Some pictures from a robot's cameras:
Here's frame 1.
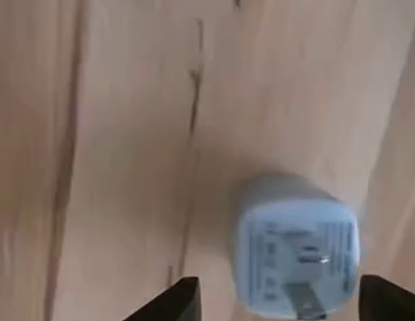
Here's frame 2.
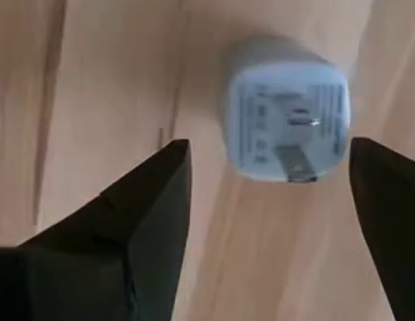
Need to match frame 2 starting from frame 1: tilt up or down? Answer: down
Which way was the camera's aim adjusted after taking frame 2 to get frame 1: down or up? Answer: up
